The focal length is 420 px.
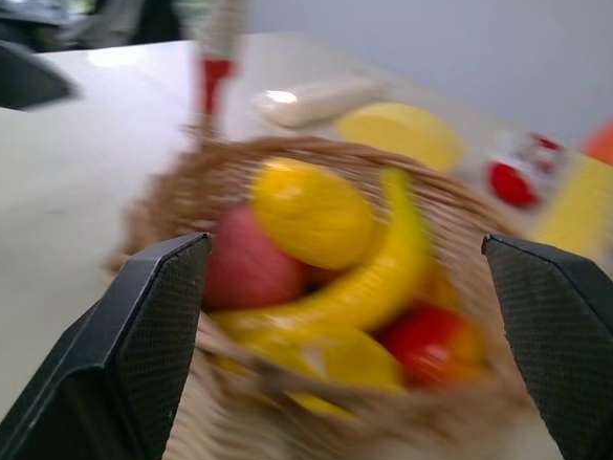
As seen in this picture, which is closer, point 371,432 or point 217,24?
point 371,432

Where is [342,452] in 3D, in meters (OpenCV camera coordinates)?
(0.011, 0.066, 0.122)

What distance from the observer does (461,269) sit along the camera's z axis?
251 mm

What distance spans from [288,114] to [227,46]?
1.030 ft

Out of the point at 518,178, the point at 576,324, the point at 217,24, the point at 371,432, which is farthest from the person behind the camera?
the point at 518,178

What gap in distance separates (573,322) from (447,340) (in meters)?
0.141

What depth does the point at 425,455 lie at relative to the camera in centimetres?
12.8

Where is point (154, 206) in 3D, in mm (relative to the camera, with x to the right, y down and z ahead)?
(-66, -10, 179)

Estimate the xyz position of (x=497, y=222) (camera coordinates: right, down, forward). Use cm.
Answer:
(10.9, -0.4, 23.6)

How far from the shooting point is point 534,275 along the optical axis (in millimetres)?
80

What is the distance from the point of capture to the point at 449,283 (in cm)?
24.6

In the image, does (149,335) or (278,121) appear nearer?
(149,335)

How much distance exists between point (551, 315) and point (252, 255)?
6.34 inches

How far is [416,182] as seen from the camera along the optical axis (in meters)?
0.264

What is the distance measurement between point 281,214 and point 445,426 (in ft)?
0.385

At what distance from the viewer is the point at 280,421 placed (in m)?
0.121

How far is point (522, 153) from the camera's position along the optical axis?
0.512 m

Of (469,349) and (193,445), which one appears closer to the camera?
(193,445)

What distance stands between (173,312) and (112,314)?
0.015 m

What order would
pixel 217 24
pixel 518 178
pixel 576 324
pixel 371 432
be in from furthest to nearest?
1. pixel 518 178
2. pixel 217 24
3. pixel 371 432
4. pixel 576 324

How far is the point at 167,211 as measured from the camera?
192mm

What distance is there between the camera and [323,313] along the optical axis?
0.652 feet

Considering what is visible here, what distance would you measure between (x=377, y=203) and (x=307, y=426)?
172 mm
